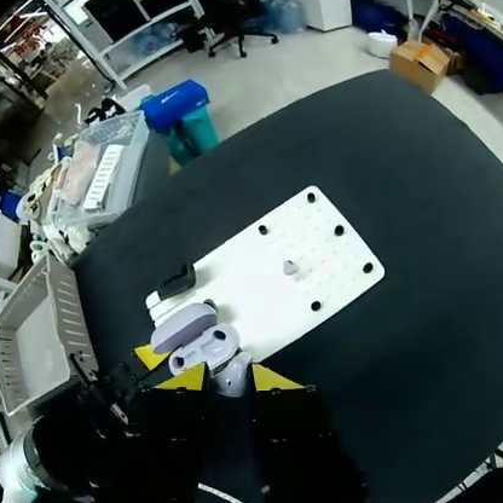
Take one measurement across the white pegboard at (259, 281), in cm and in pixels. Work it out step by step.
Real span: about 16.0 cm
Edges: (230, 238), (299, 338)
Apparent span = sqrt((299 - 230)^2 + (338 - 238)^2) = 121 px
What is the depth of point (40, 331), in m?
0.458
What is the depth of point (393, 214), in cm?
29.2
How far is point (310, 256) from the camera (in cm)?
30.8
